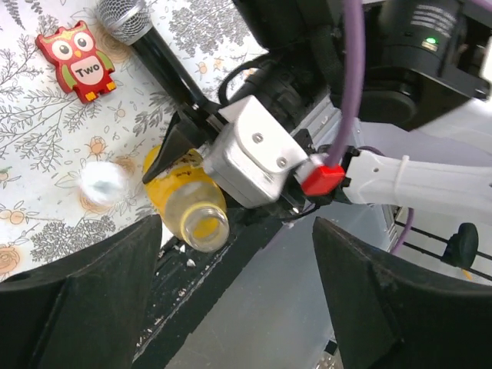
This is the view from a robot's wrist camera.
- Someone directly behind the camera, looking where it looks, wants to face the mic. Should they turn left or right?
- Left
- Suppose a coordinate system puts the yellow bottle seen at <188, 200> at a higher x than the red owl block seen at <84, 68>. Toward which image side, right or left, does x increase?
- Right
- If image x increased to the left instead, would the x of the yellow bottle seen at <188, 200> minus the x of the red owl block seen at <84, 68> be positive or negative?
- Negative
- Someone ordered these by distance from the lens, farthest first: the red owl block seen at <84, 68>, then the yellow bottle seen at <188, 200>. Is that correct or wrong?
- Correct
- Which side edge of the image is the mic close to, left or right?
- Left
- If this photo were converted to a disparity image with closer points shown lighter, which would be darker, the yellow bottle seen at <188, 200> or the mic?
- The mic
